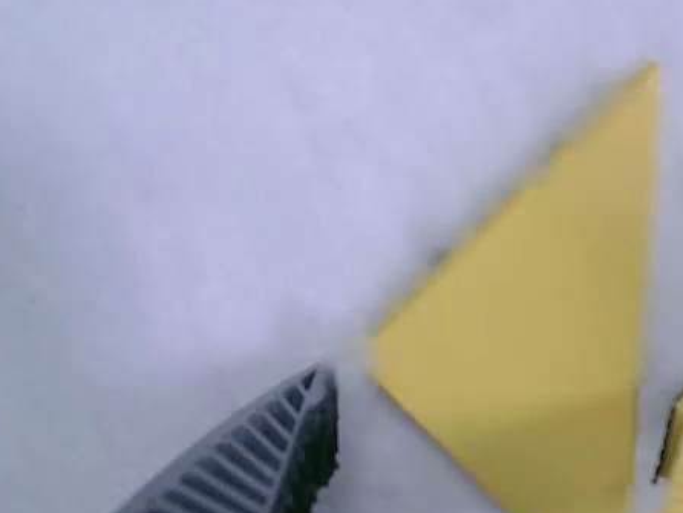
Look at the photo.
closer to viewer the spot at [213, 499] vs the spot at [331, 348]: the spot at [213, 499]
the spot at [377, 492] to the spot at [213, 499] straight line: 2 inches
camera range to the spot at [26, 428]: 6 inches
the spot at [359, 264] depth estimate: 5 inches
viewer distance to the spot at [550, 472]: 5 inches
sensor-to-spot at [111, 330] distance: 5 inches
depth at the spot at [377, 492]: 6 inches
